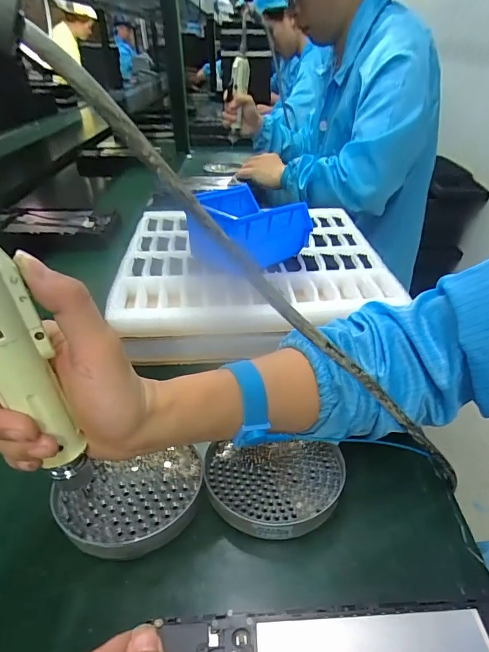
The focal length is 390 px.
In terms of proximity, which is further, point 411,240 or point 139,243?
point 411,240

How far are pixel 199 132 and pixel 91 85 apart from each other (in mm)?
1394

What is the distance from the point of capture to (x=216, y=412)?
270mm

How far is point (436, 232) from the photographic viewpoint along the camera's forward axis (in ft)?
5.864

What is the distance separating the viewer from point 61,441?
0.788 feet

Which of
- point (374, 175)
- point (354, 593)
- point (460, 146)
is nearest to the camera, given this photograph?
point (354, 593)

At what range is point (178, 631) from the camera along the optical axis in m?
0.191

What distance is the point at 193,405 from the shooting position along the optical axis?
0.862 feet

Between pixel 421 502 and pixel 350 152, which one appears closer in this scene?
pixel 421 502

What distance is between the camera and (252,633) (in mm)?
189

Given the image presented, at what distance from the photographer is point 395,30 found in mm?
813

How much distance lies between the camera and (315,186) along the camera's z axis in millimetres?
867

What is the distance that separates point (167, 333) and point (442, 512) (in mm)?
318

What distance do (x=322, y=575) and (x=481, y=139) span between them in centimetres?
186.9

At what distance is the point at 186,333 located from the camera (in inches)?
17.32

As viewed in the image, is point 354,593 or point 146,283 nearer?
point 354,593

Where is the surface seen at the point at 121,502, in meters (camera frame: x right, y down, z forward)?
(-0.095, 0.142, 0.285)

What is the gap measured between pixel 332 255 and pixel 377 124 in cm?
36.7

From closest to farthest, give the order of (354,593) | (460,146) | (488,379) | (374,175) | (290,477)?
(354,593), (488,379), (290,477), (374,175), (460,146)

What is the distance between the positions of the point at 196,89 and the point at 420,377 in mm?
2685

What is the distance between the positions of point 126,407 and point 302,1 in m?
1.014

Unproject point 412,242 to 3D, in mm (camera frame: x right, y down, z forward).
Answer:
(444, -189, 1080)

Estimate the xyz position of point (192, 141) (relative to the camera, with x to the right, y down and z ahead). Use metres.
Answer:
(-0.170, -0.577, 1.512)
